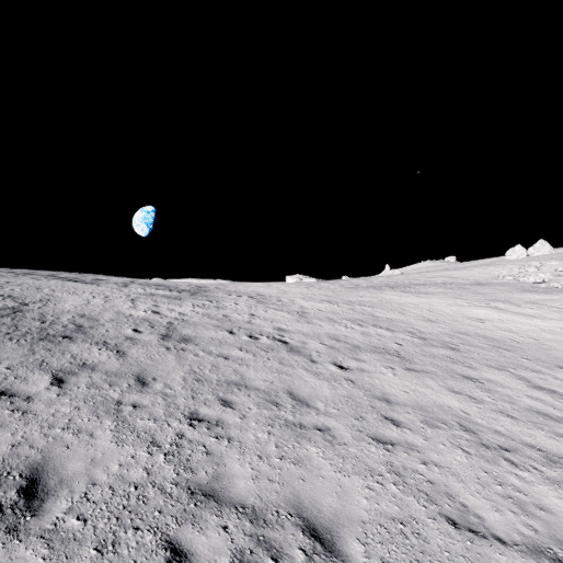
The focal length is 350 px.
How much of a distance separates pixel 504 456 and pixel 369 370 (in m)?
4.62

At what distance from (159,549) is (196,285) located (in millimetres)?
31065

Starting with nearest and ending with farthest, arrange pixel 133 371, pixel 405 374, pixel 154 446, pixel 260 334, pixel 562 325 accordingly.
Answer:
pixel 154 446 → pixel 133 371 → pixel 405 374 → pixel 260 334 → pixel 562 325

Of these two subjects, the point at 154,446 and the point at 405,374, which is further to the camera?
the point at 405,374

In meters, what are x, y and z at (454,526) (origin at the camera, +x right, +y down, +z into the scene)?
(2.69, 3.85, 5.31)

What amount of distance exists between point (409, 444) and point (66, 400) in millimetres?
7553

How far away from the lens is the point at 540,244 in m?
60.8

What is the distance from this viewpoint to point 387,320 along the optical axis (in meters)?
19.1

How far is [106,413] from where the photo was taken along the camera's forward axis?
7.10m

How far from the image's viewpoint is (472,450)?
7463mm

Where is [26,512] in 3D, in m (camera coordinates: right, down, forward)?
(-3.43, 3.11, 4.41)

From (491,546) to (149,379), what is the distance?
7.85 meters

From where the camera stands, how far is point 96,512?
459cm

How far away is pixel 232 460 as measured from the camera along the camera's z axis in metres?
6.14

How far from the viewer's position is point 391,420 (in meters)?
8.41

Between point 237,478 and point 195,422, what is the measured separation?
1.90 meters

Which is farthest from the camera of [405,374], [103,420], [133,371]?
[405,374]

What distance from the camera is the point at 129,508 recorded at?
4.73 metres

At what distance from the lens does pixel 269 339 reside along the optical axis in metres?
14.2

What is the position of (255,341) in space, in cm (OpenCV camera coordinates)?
(-104, 242, 1371)

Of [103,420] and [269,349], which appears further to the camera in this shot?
[269,349]

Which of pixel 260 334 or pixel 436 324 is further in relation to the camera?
pixel 436 324

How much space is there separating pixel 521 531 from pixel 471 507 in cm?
71
